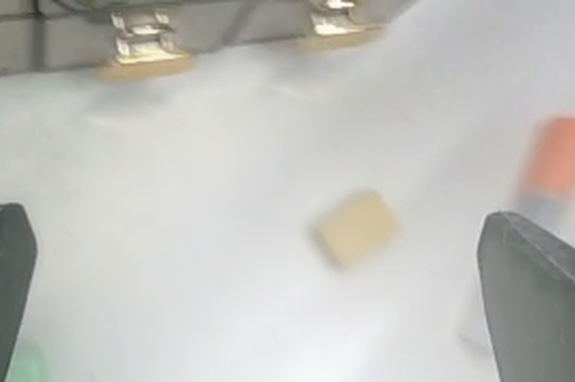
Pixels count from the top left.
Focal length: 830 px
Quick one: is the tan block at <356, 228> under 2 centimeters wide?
No
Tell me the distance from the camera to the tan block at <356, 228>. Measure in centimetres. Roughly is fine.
37
